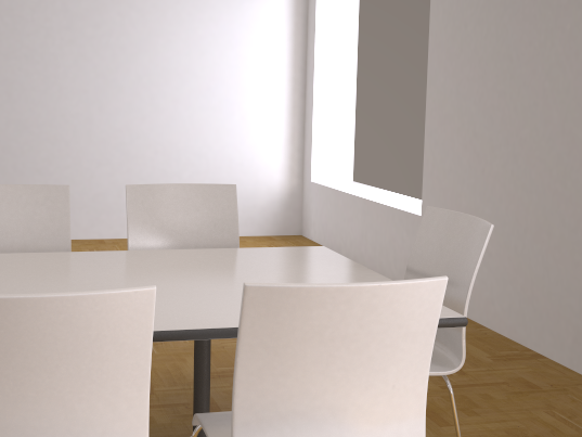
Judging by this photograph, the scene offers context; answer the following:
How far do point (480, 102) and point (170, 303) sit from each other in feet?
11.0

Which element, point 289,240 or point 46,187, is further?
point 289,240

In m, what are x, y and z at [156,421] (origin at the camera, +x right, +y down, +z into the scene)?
(-0.54, 0.81, 3.86)

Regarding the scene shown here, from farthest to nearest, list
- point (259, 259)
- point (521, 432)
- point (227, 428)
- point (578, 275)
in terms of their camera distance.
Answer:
point (578, 275) > point (521, 432) > point (259, 259) > point (227, 428)

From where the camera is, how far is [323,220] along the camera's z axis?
8.29 m

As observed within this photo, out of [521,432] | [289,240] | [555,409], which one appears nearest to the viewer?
[521,432]

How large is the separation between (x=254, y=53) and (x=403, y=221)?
262cm

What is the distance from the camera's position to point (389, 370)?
2.22 meters

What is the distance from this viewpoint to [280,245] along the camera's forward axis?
27.1 feet

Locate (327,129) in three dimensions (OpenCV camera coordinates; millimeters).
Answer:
(327, -794, 8582)

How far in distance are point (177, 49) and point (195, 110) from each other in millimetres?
550

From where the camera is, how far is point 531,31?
16.6 ft

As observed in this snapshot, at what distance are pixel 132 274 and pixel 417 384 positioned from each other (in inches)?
47.4

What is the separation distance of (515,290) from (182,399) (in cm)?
207

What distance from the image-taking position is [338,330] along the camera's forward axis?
2114 mm

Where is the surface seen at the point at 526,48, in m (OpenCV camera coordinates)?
(1.25, -0.90, 5.13)

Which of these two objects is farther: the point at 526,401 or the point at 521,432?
the point at 526,401

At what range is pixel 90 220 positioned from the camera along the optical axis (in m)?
8.30

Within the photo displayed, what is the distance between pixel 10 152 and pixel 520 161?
4.58 m

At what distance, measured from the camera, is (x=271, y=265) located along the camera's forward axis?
3.37 m

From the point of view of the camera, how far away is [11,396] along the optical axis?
1.96 metres

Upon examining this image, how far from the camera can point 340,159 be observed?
28.4 feet

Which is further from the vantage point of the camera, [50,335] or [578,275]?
[578,275]
